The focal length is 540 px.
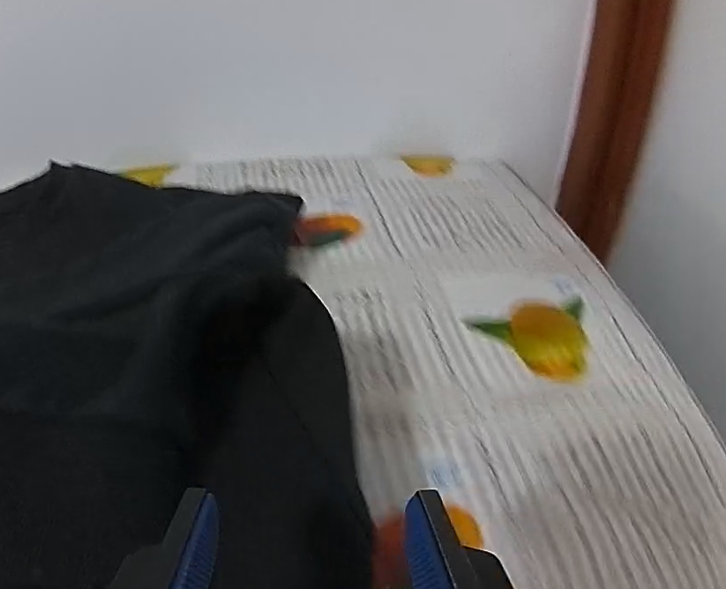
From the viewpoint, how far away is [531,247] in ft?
1.274

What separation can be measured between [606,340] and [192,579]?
0.294m

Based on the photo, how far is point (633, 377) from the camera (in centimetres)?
28.9

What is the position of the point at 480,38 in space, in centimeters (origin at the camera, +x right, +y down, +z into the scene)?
(11.0, -23.6, 45.1)

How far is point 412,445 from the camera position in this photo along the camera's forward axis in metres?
0.238

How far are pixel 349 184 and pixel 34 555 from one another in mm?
360

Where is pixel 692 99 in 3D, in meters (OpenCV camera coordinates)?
(0.294, -0.182, 0.398)

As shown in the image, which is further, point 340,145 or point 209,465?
point 340,145

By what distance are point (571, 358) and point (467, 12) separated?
0.319 metres

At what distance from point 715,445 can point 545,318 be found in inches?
5.16

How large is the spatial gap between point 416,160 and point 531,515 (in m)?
0.358

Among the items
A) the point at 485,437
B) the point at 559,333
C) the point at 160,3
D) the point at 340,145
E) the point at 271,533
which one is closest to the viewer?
the point at 271,533

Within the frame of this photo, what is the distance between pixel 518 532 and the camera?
20.5 centimetres

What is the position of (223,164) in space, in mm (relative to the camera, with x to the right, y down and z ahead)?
(-120, -117, 460)

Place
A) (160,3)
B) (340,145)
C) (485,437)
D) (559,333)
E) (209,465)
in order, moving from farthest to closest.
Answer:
1. (340,145)
2. (160,3)
3. (559,333)
4. (485,437)
5. (209,465)

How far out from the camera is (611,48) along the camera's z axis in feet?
1.452

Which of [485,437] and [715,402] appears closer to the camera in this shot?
[485,437]

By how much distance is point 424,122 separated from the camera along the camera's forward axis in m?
0.488

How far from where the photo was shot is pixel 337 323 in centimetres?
30.0

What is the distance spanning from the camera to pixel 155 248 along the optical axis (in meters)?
0.329

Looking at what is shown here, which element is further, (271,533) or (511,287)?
(511,287)

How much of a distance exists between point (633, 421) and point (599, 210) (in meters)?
0.329

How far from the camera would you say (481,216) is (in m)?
0.419
